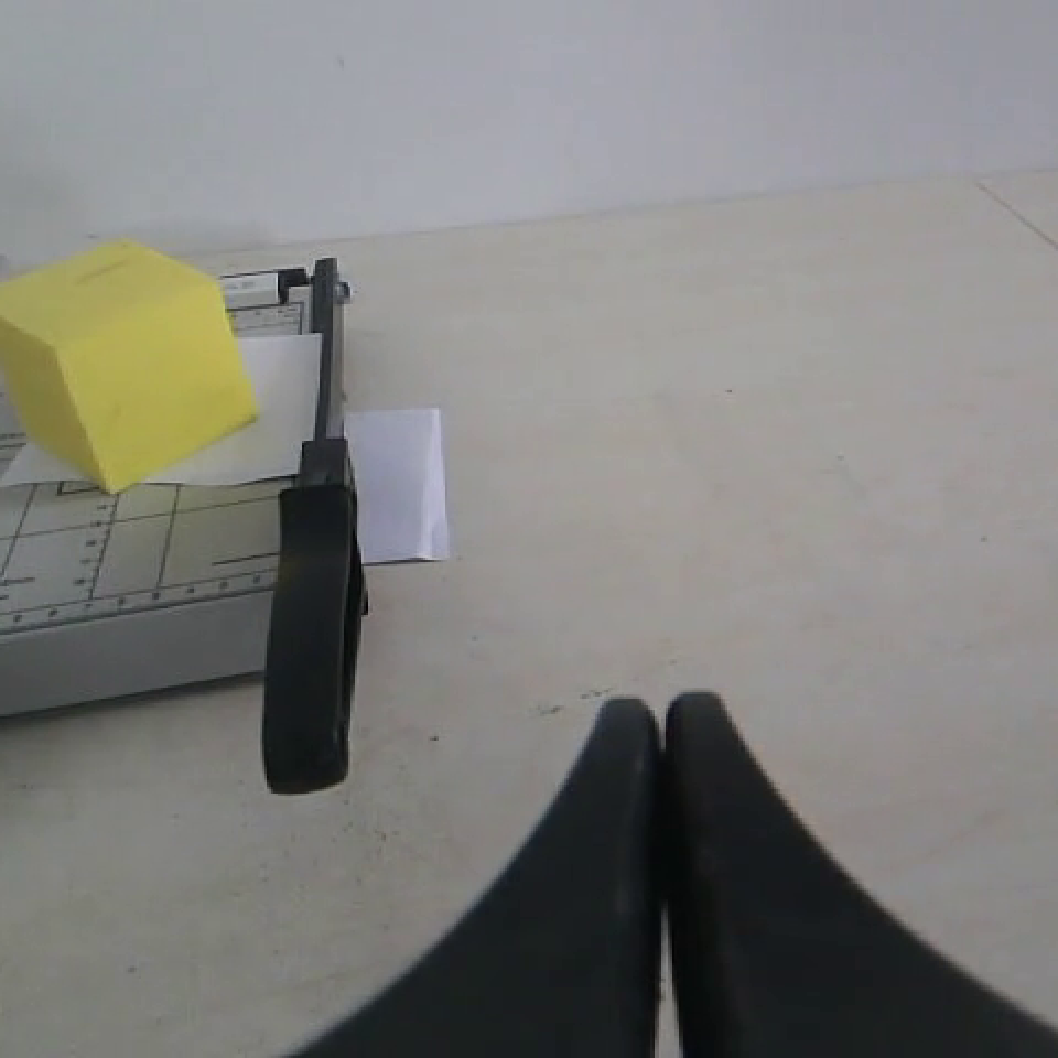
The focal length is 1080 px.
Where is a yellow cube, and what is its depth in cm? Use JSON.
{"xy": [115, 351], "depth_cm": 37.1}
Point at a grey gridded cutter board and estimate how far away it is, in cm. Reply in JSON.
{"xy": [95, 596], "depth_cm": 34.5}
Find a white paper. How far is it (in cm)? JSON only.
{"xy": [400, 457], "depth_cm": 46.5}
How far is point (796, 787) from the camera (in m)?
0.323
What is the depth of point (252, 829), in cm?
31.7
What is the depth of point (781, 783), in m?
0.325
